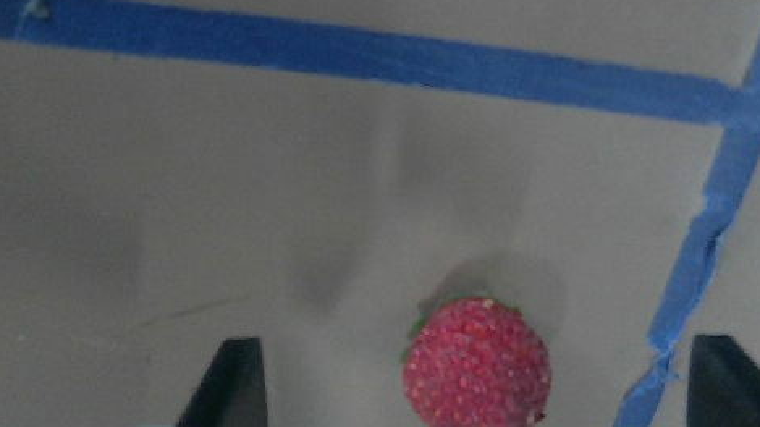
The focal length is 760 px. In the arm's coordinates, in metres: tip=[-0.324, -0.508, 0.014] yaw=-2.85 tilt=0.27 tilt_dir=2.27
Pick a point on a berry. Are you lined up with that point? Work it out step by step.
Berry: at (477, 376)
Spot straight below the gripper: (474, 364)
Error right in the picture ≈ 0.000 m
Error up in the picture ≈ 0.005 m
Picture right, in the arm's axes = (cos(yaw), sin(yaw)) = (cos(-2.85), sin(-2.85)) = (-0.958, -0.287)
Picture up, in the arm's axes = (-sin(yaw), cos(yaw)) = (0.287, -0.958)
Move = error right × picture right + error up × picture up = 0.000 × (-0.958, -0.287) + 0.005 × (0.287, -0.958) = (0.001, -0.005) m
New position = tip + move = (-0.324, -0.508) + (0.001, -0.005) = (-0.323, -0.513) m
Distance to move = √(0.001² + (-0.005)²) = 0.005 m
Lined up (within 0.02 m)? 0.005 < 0.02, so yes
